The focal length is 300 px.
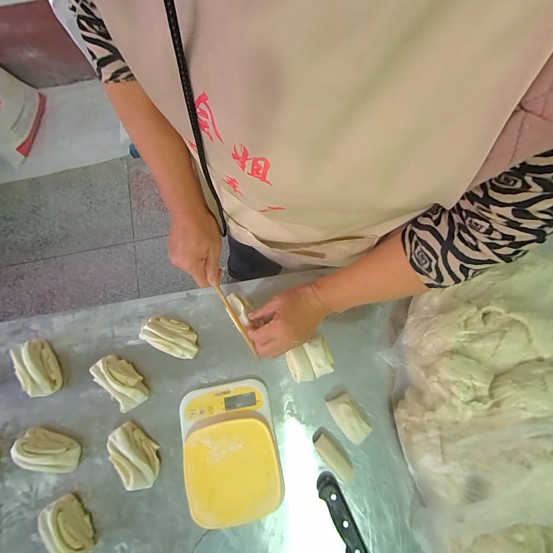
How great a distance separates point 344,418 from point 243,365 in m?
0.186

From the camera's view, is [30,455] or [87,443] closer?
[30,455]

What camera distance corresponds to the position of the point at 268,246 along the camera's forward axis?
1.311 ft

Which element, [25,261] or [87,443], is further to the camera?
[25,261]

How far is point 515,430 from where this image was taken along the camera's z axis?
0.370m

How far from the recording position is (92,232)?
4.716 ft

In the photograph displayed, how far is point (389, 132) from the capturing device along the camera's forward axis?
15.8cm

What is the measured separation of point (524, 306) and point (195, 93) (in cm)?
49.2

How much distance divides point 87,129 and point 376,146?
1.834 m

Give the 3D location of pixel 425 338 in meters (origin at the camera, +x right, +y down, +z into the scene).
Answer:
(0.226, 0.094, 0.450)

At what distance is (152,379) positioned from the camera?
20.59 inches

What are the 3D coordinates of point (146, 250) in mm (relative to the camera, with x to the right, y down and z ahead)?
(-619, -123, 1408)

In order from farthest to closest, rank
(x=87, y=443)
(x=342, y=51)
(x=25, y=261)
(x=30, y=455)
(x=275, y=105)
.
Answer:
(x=25, y=261), (x=87, y=443), (x=30, y=455), (x=275, y=105), (x=342, y=51)

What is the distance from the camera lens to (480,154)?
14.9 cm

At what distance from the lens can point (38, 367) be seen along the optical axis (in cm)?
49.6

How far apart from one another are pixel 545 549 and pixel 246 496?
1.272 ft

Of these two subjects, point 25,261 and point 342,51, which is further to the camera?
point 25,261

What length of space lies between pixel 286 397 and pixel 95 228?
136.8 centimetres

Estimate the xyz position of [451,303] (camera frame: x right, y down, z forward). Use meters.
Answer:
(0.272, 0.042, 0.461)

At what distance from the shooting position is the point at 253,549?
1.516 feet

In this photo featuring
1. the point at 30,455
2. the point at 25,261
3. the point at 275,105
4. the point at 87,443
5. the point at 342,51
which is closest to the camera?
the point at 342,51

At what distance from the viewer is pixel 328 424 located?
496 millimetres

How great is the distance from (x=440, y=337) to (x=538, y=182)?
0.946ft
